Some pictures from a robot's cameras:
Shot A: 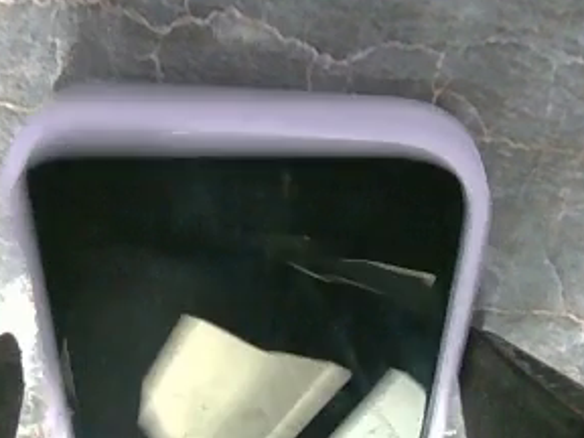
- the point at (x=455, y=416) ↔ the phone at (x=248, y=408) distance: 4.6cm
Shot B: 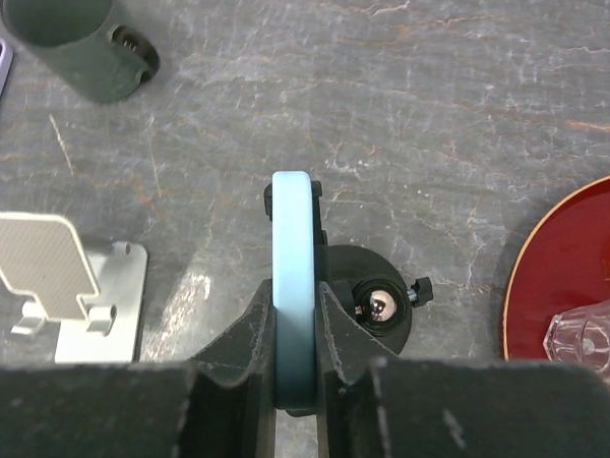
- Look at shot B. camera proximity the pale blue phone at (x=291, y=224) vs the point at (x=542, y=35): the pale blue phone at (x=291, y=224)
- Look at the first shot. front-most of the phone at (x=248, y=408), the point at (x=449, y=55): the point at (x=449, y=55)
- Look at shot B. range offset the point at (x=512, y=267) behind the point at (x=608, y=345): 6.8cm
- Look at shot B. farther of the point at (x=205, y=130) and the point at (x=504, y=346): the point at (x=205, y=130)
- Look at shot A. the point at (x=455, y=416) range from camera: 16.2cm
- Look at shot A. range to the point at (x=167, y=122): 11.4cm
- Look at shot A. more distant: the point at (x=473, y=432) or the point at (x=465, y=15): the point at (x=473, y=432)
